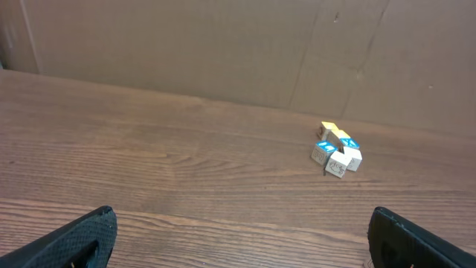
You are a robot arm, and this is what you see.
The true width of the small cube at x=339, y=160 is 3.0 centimeters.
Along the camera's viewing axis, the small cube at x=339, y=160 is 40.3 centimeters out.
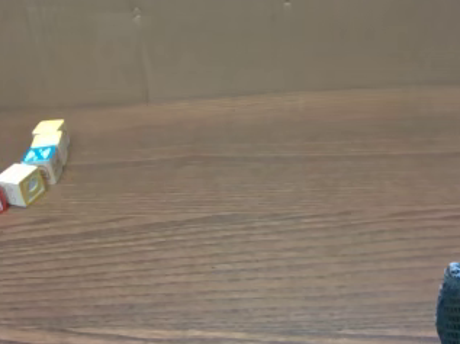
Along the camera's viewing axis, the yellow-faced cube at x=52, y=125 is 54.7 centimeters out.
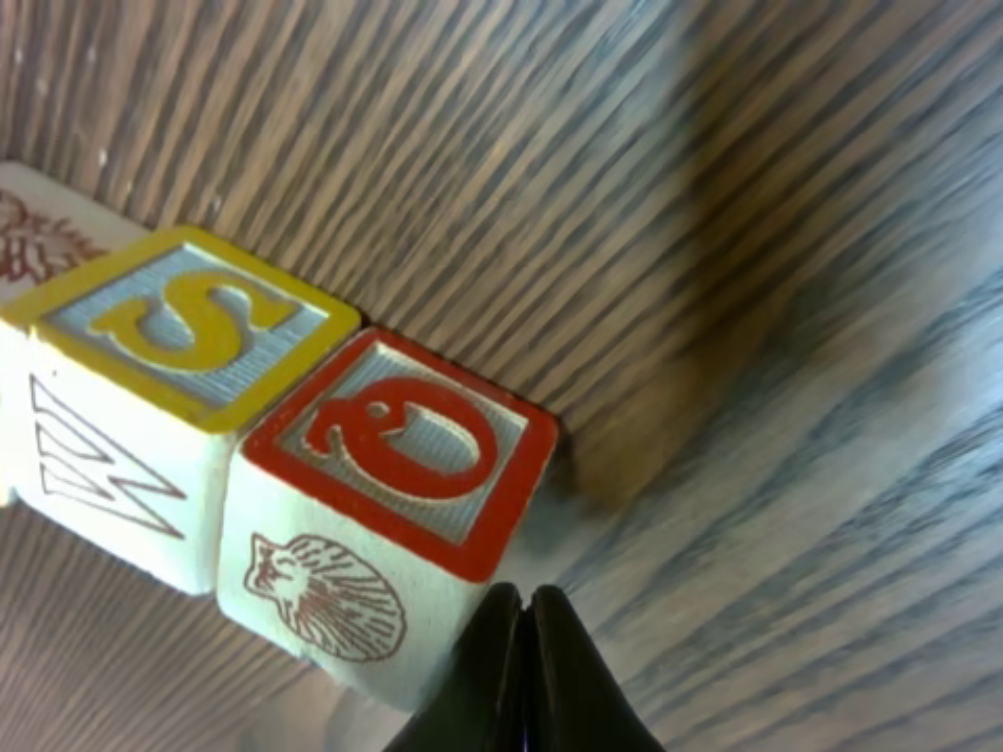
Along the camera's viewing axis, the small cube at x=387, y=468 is 7.8 centimeters out.
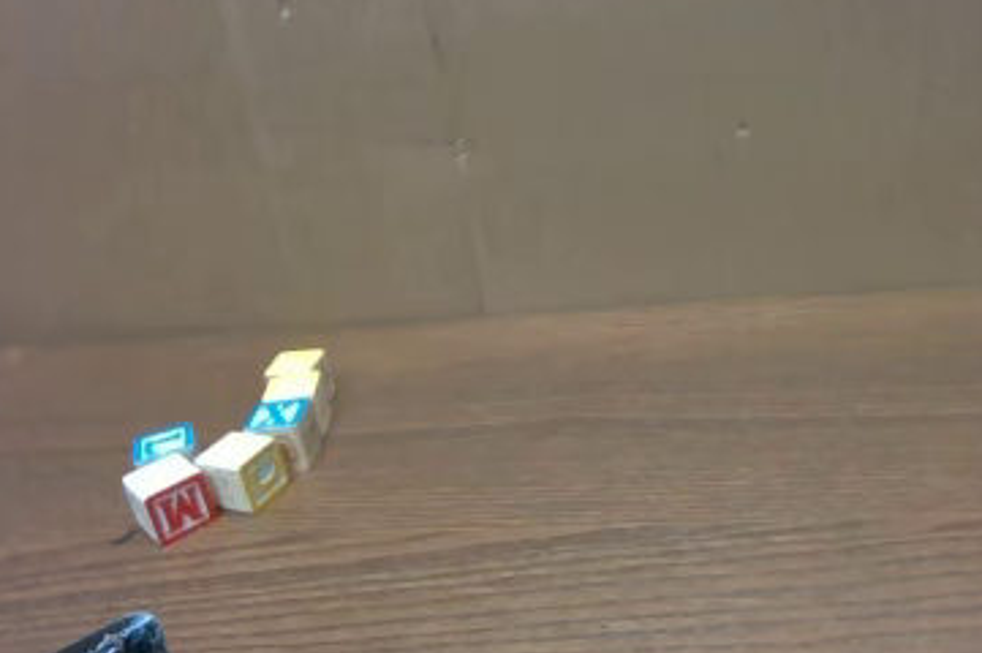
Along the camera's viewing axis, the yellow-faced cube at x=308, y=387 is 51.2 centimeters out.
